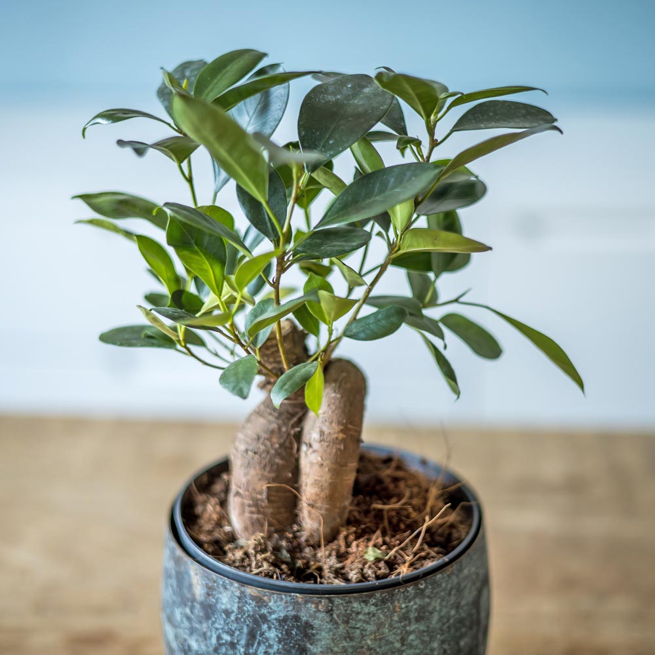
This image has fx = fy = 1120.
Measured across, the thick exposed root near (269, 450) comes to 2.9 cm.
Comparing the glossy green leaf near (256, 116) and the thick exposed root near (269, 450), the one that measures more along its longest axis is the thick exposed root.
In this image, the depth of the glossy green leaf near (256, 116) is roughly 46.8 cm.
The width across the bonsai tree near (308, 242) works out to 20.5 cm.
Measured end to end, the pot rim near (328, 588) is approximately 12.3 cm.
